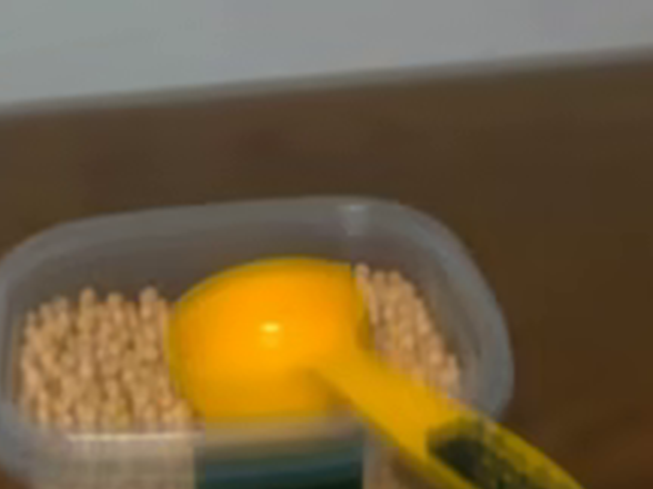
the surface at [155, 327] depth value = 34.0 cm
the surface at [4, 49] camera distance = 57.7 cm
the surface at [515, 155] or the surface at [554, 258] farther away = The surface at [515, 155]
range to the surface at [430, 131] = 57.5 cm
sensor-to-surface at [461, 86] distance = 62.9 cm
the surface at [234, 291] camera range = 32.5 cm
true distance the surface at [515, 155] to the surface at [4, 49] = 30.8 cm
